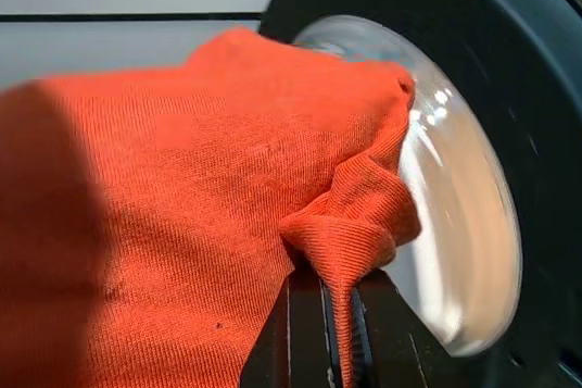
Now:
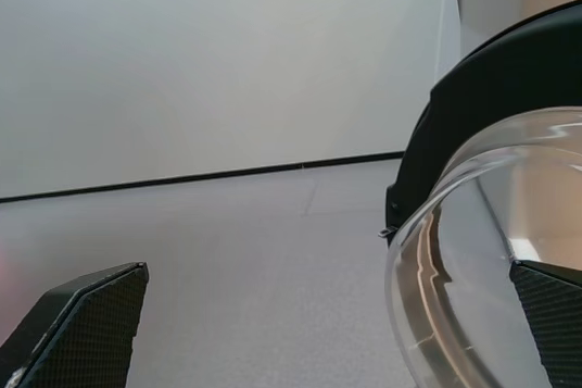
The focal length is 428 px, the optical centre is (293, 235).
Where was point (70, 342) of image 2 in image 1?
on the gripper
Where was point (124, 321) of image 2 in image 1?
on the gripper
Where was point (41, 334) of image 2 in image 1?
on the gripper
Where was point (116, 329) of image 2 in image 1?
on the gripper
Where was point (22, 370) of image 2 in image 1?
on the gripper
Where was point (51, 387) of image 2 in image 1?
on the gripper
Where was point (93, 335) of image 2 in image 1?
on the gripper
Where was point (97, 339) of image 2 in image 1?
on the gripper
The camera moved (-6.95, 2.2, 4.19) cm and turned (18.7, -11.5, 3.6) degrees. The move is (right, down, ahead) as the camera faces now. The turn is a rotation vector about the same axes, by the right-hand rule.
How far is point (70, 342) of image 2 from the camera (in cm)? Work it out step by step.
Same point in image 1: it moves with the camera, so can't triangulate
Depth by eye ≈ 7.2 cm
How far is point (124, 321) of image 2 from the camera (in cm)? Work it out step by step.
Same point in image 1: it moves with the camera, so can't triangulate
Depth by eye ≈ 9.2 cm
